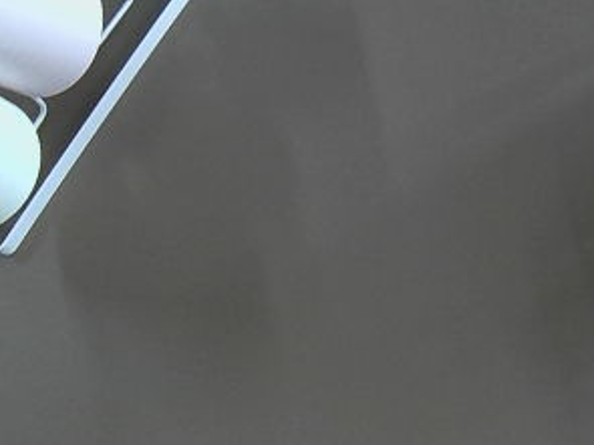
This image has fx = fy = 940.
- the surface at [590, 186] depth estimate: 51cm
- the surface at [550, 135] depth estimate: 52cm
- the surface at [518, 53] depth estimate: 54cm
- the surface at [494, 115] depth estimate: 53cm
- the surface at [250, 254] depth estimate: 53cm
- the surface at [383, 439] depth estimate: 50cm
